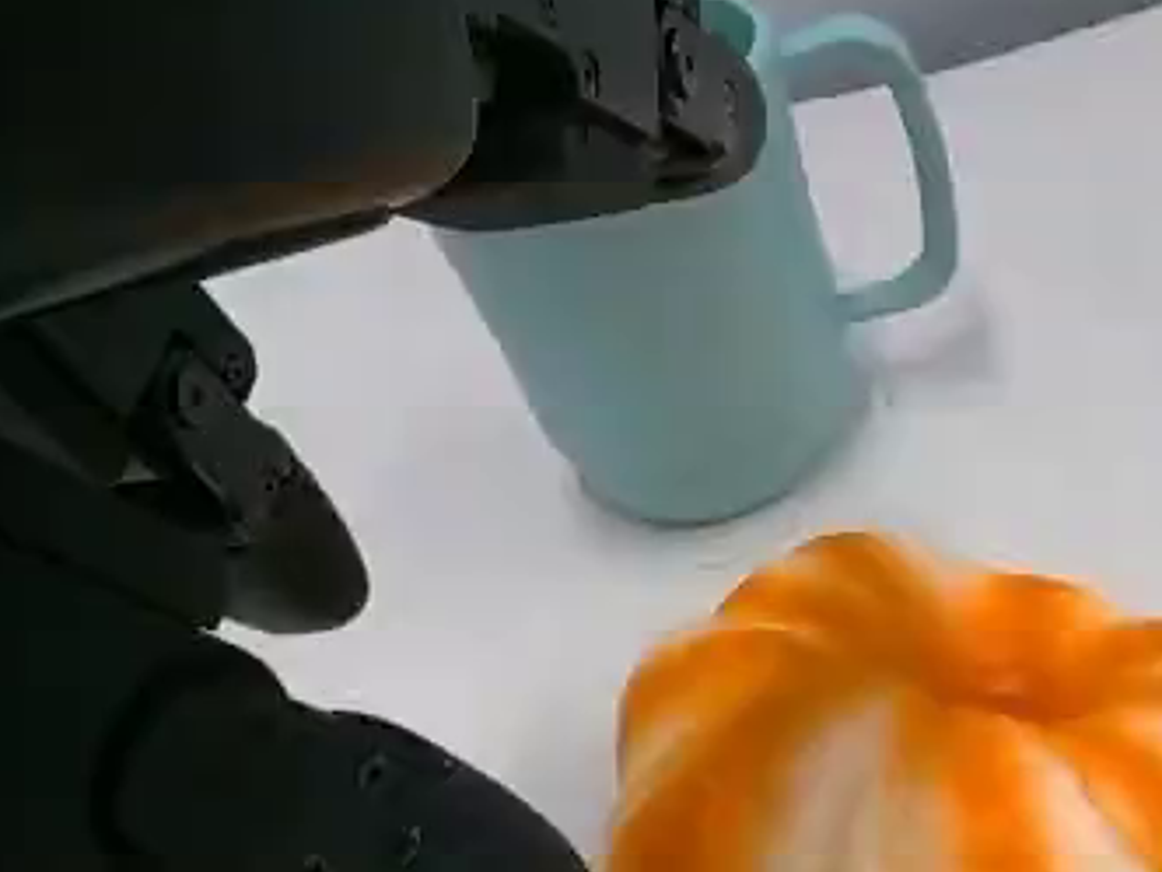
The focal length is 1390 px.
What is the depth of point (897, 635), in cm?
23.1
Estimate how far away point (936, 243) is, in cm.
30.4
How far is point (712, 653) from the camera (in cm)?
23.3
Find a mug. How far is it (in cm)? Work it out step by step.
Location: (670, 327)
Endpoints: (543, 426), (924, 85)
Apparent size = √((924 − 543)² + (426 − 85)²) = 511 px
Physical size ≈ 10.7 cm
Distance from the camera = focal length × physical size ÷ apparent size = 1390 × 10.7 ÷ 511 = 29.1 cm
